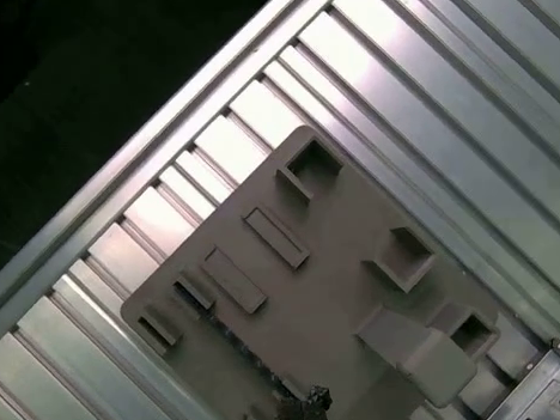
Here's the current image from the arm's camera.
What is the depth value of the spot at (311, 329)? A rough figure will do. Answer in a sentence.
In this image, the depth of the spot at (311, 329) is roughly 0.36 m.
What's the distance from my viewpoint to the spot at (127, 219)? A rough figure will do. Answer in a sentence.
The distance from the camera to the spot at (127, 219) is 0.37 m.
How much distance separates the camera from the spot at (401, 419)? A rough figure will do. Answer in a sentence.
The photo places the spot at (401, 419) at a depth of 0.36 m.
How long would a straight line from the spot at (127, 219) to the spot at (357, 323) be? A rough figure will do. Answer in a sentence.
Measured point to point, the spot at (127, 219) and the spot at (357, 323) are 0.20 m apart.
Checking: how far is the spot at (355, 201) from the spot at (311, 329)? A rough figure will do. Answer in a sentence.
The straight-line distance between the spot at (355, 201) and the spot at (311, 329) is 0.10 m.
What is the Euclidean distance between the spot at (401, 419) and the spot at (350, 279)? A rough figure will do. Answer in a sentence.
The vector from the spot at (401, 419) to the spot at (350, 279) has a length of 0.12 m.
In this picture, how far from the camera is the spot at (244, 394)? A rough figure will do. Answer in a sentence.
The distance from the camera to the spot at (244, 394) is 0.36 m.
